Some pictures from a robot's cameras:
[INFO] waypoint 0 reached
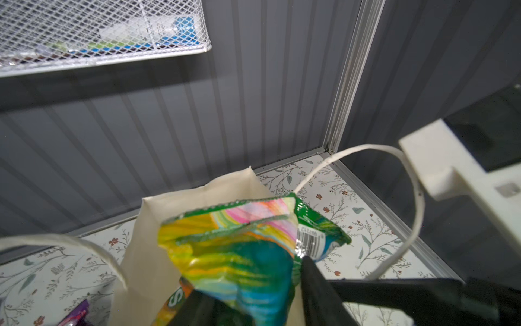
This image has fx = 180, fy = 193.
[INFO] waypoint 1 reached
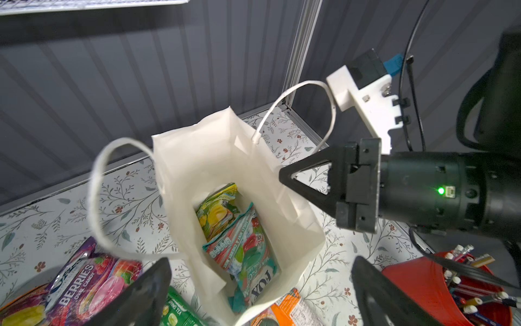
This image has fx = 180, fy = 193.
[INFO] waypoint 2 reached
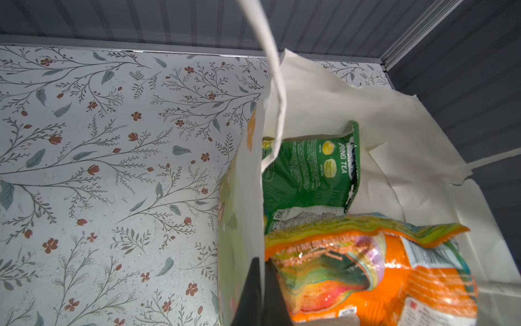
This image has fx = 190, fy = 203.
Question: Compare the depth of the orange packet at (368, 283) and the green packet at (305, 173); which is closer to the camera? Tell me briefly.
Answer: It looks like the orange packet is nearer.

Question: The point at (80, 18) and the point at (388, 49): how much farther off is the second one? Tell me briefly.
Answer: Approximately 0.28 m.

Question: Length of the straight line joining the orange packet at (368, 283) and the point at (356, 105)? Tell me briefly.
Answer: Close to 0.12 m.

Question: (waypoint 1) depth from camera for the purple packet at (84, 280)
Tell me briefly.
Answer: About 0.30 m.

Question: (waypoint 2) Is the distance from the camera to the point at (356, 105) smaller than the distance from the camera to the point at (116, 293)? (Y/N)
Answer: Y

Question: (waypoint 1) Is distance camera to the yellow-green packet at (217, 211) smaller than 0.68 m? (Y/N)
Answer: Y

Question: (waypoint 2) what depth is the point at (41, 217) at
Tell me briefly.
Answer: Looks like 0.26 m.

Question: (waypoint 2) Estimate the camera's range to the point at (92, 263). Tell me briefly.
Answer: It's about 0.26 m away.

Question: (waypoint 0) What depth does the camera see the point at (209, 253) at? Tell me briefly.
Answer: Looks like 0.07 m.

